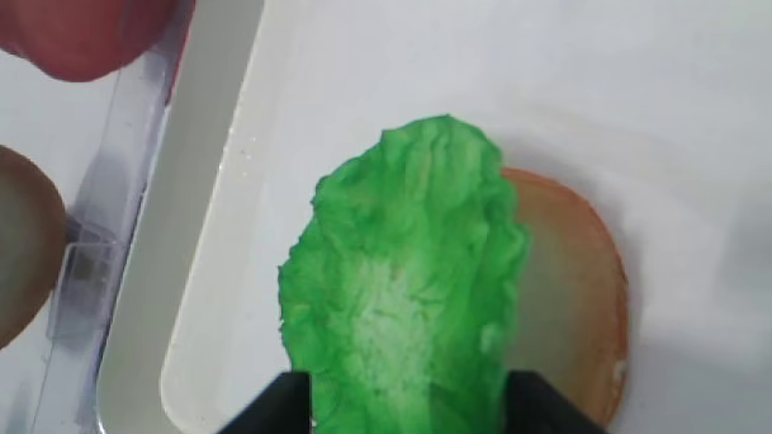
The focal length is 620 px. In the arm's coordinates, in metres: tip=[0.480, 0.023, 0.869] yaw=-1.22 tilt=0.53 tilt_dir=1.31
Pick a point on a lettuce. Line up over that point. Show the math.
Lettuce: at (398, 279)
Spot straight below the gripper: (406, 412)
Offset right in the picture ~ 0.000 m
Offset up in the picture ~ 0.028 m
Picture right, in the arm's axes = (cos(yaw), sin(yaw)) = (cos(-1.22), sin(-1.22)) = (0.344, -0.939)
Picture up, in the arm's axes = (-sin(yaw), cos(yaw)) = (0.939, 0.344)
Move = offset right * picture right + offset up * picture up = 0.000 * (0.344, -0.939) + 0.028 * (0.939, 0.344) = (0.026, 0.010) m
Goal = tip + move = (0.480, 0.023) + (0.026, 0.010) = (0.506, 0.033) m
Distance to move = sqrt(0.026**2 + 0.010**2) = 0.028 m
Lined up to begin with (within 0.02 m)? 0.028 >= 0.02, so no
